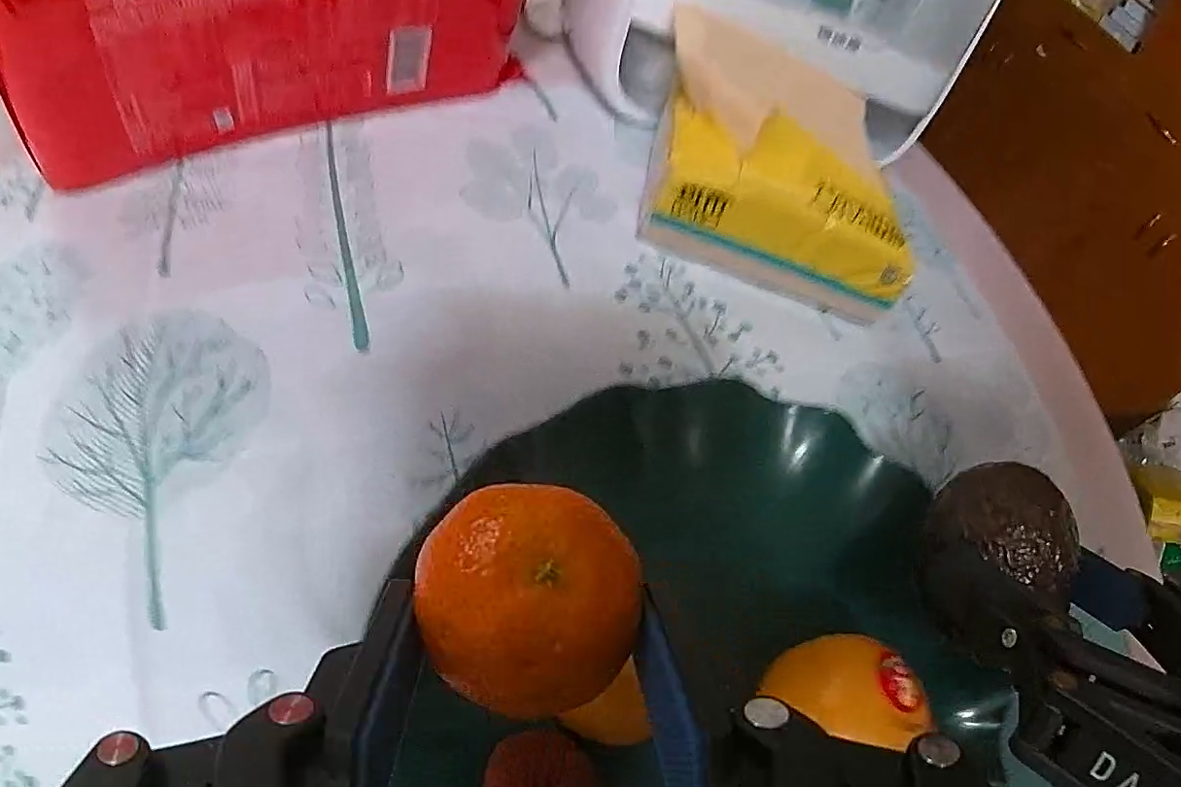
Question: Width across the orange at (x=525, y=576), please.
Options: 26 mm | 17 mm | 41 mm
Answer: 41 mm

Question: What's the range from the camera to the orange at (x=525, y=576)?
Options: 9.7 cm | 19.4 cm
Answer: 9.7 cm

